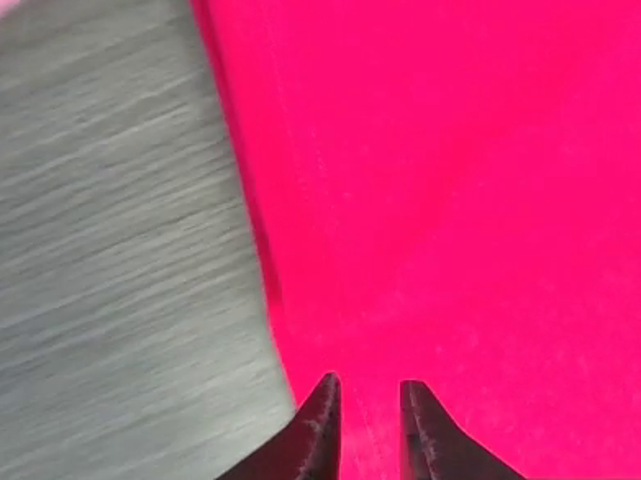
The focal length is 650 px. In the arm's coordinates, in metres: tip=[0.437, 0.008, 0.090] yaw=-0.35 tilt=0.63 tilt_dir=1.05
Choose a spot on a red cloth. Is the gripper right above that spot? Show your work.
Red cloth: pixel (577, 164)
Where the gripper would land: (351, 316)
Offset right in the picture ≈ 0.074 m
Offset up in the picture ≈ 0.049 m
Picture right, in the arm's axes = (cos(yaw), sin(yaw)) = (cos(-0.35), sin(-0.35)) = (0.939, -0.343)
Picture up, in the arm's axes = (-sin(yaw), cos(yaw)) = (0.343, 0.939)
Move = offset right · picture right + offset up · picture up = 0.074 · (0.939, -0.343) + 0.049 · (0.343, 0.939) = (0.086, 0.021) m
New position = tip + move = (0.437, 0.008) + (0.086, 0.021) = (0.523, 0.029) m
Length of the move = √(0.086² + 0.021²) = 0.089 m
Lined up (within 0.02 m)? 0.089 ≥ 0.02, so no
